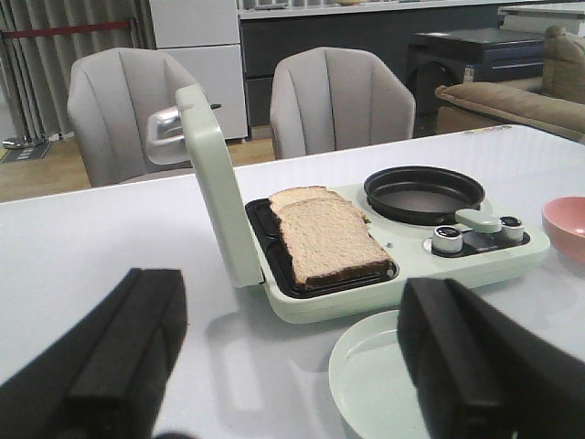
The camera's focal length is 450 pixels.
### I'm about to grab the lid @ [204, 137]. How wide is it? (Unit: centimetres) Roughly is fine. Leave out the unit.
3

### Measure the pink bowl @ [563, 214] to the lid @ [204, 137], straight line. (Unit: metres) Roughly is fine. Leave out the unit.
0.52

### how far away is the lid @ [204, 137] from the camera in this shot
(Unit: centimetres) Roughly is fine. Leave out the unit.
37

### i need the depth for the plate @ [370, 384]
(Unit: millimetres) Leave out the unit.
422

